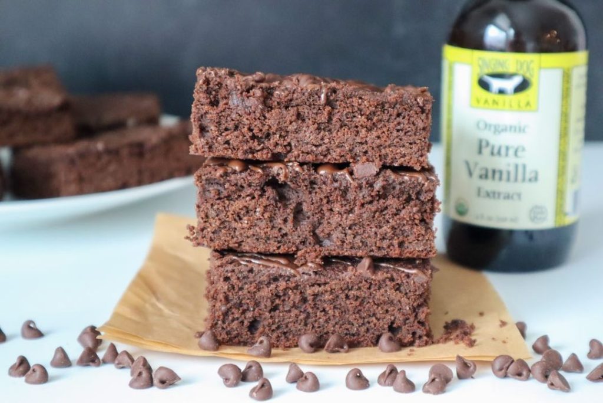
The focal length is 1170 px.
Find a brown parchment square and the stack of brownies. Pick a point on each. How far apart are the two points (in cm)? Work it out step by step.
Brown parchment square: pixel (184, 310), depth ≈ 35.4 cm
Stack of brownies: pixel (314, 207), depth ≈ 33.0 cm
Gap in the image plane ≈ 5.0 cm
Depth gap = 35.4 - 33.0 = 2.4 cm
Distance = sqrt(gap in the image plane^2 + depth gap^2) = sqrt(5.0^2 + 2.4^2) = 5.5 cm
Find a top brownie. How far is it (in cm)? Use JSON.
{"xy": [308, 120], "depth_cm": 32.5}
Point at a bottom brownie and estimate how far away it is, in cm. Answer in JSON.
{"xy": [318, 298], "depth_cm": 33.4}
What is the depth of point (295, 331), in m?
0.337
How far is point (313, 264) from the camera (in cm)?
33.1
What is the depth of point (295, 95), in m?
0.323
